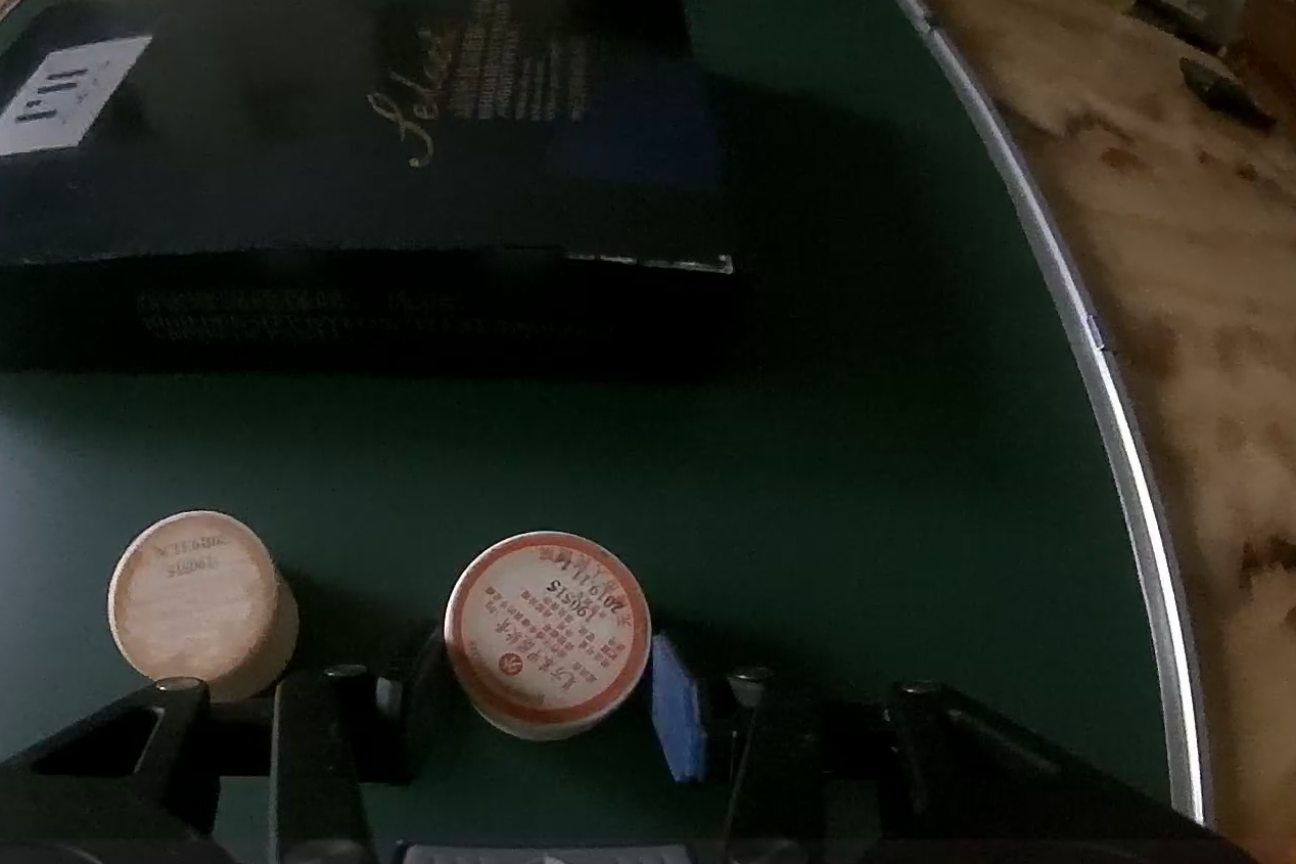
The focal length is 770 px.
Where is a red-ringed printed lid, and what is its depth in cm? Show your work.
Pixel: (546, 634)
Edges: (495, 545), (602, 721)
Apparent size = sqrt((602 - 495)^2 + (721 - 545)^2) = 206 px
Physical size ≈ 3.6 cm
Distance = focal length * physical size / apparent size = 770 * 3.6 / 206 = 13.5 cm
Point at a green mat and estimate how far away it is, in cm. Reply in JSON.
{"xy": [861, 417], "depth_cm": 20.0}
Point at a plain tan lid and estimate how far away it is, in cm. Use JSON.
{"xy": [193, 617], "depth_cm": 14.3}
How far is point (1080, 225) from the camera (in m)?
0.272
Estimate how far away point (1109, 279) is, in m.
0.257
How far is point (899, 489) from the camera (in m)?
0.190
